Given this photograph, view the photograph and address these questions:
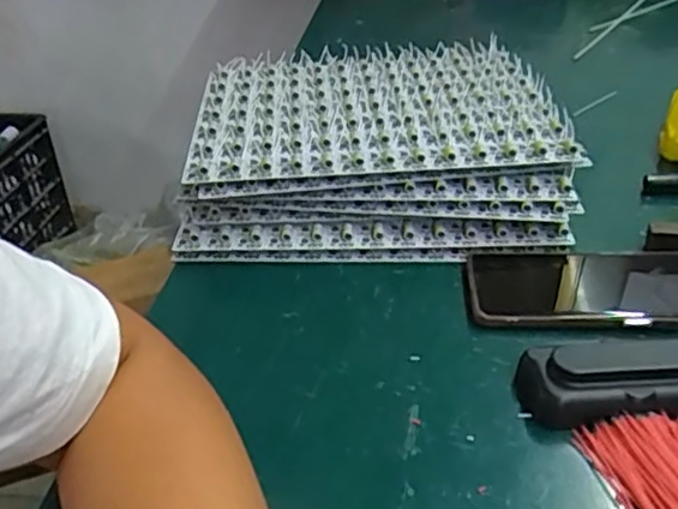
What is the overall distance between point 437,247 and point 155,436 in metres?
0.290

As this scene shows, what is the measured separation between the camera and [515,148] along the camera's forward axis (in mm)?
555

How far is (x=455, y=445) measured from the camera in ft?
1.294

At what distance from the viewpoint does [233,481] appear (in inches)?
11.91

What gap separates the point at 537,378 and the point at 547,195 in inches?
6.81

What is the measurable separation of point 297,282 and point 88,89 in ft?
4.158

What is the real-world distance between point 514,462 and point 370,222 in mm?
224

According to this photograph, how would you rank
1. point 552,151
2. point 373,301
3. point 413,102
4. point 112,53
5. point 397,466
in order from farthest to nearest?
point 112,53, point 413,102, point 552,151, point 373,301, point 397,466

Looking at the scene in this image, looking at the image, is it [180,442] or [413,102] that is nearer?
[180,442]

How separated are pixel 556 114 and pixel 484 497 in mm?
348

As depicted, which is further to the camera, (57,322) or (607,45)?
(607,45)

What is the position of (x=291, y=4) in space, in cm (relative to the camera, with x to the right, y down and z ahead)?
(-8.5, -44.5, 129.9)

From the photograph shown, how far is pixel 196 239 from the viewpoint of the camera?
546 millimetres

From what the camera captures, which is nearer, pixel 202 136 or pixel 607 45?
pixel 202 136

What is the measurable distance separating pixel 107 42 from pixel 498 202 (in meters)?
1.245

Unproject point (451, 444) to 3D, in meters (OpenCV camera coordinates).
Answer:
(0.061, 0.103, 0.395)

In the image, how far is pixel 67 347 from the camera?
0.971 ft

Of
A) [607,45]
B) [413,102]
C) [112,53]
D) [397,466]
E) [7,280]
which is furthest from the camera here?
[112,53]

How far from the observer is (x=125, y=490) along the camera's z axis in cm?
28.8

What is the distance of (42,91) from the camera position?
1.631m

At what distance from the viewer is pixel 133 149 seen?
1654 millimetres

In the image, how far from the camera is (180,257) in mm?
549

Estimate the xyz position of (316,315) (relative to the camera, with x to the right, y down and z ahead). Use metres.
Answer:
(-0.015, 0.040, 0.485)
